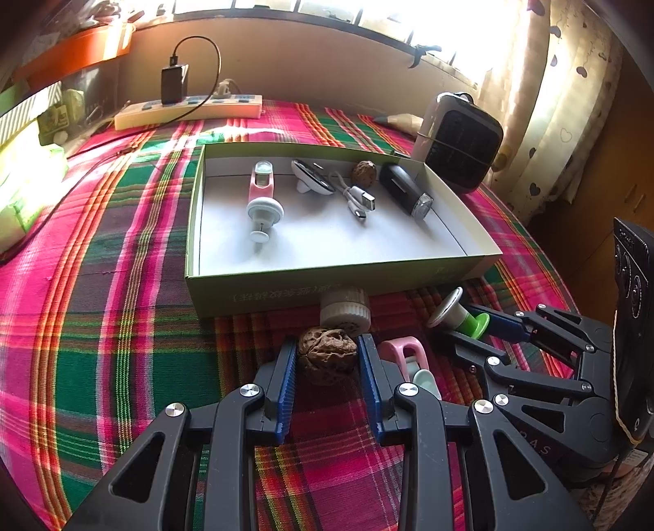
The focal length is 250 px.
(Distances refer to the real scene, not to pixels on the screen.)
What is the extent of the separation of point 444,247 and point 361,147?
20.5 cm

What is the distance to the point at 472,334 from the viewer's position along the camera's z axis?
0.446 feet

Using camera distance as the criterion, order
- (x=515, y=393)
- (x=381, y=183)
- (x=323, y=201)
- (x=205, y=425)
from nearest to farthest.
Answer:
(x=205, y=425) → (x=515, y=393) → (x=323, y=201) → (x=381, y=183)

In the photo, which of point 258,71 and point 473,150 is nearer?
point 473,150

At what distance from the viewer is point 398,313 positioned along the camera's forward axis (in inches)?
6.30

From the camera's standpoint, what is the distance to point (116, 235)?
0.449 ft

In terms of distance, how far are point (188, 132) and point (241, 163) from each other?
151 mm

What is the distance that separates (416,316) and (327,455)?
10.6 cm

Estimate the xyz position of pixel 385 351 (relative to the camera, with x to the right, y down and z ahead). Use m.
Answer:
(0.031, 0.038, 0.125)

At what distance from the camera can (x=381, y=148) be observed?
0.352 metres

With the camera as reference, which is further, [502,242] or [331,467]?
[502,242]

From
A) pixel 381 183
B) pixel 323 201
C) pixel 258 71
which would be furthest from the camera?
pixel 258 71

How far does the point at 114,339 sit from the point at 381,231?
209 mm

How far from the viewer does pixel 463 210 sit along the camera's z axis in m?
0.219

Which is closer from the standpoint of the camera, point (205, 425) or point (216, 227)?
point (205, 425)

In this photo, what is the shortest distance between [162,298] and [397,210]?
214 millimetres

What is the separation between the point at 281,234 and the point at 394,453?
0.156 m

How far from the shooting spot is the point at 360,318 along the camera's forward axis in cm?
12.1

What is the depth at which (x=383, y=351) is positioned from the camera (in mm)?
127

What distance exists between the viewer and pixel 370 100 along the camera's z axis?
19.44 inches

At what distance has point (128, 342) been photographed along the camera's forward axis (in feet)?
0.334

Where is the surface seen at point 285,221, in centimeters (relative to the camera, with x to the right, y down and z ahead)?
(-3.1, -4.2, 18.4)

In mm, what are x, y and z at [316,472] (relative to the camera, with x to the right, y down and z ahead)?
(-5, 90, 92)
